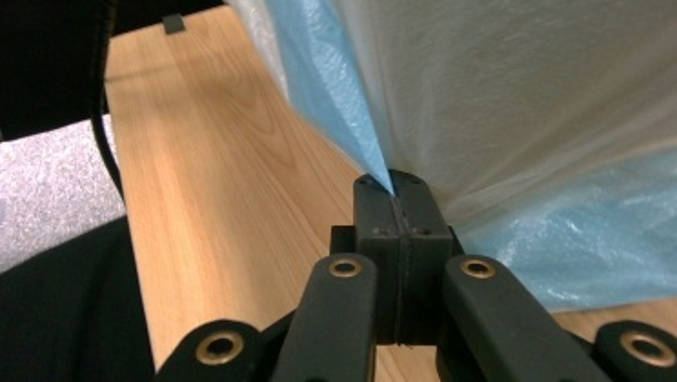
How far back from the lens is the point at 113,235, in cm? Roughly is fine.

30 cm

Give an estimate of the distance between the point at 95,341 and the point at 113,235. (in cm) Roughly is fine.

8 cm

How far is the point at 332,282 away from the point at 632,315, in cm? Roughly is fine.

16 cm

